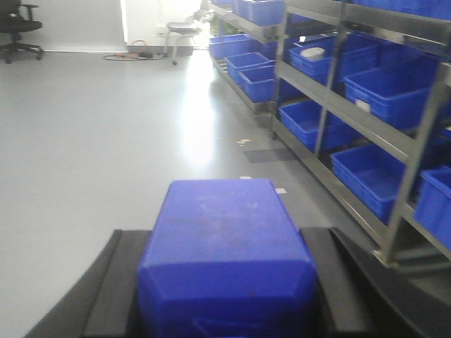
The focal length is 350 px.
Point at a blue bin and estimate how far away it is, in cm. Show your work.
Location: (226, 270)
Edges: (141, 258), (311, 258)
Size in the image = 311 − 141 = 170 px
True size ≈ 4.1 cm
Depth = focal length × true size ÷ size in the image = 350 × 4.1 ÷ 170 = 8.4 cm
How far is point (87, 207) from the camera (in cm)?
175.0
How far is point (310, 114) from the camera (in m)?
2.42
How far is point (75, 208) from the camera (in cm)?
174.4
